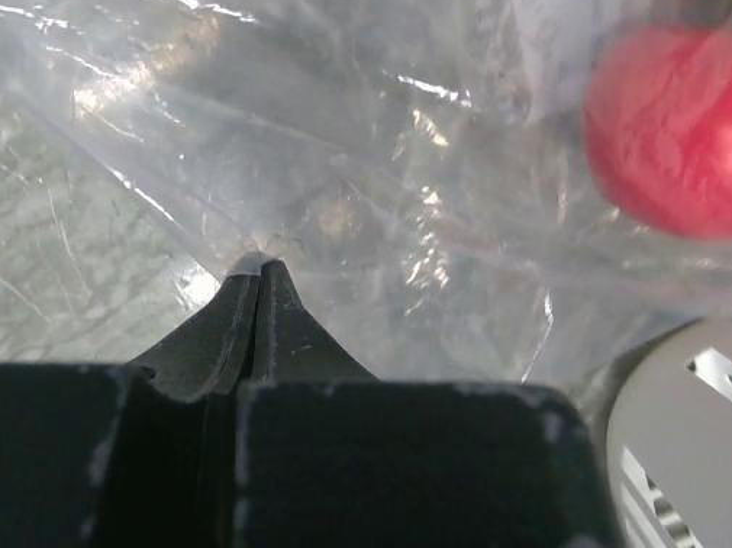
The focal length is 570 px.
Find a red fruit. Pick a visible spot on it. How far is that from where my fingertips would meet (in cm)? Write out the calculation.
Where the fingertips would meet: at (265, 271), depth ≈ 14.9 cm
Red fruit: at (668, 106), depth ≈ 17.6 cm
Forward = object depth - fingertip depth = 17.6 - 14.9 = 2.7 cm
Right of the fingertips ≈ 12.5 cm
Down from the fingertips ≈ -4.8 cm
Total distance = √(forward² + right² + down²) = √(2.7² + 12.5² + (-4.8)²) = 13.7 cm
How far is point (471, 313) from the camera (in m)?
0.266
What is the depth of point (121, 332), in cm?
25.7
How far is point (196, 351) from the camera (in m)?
0.086
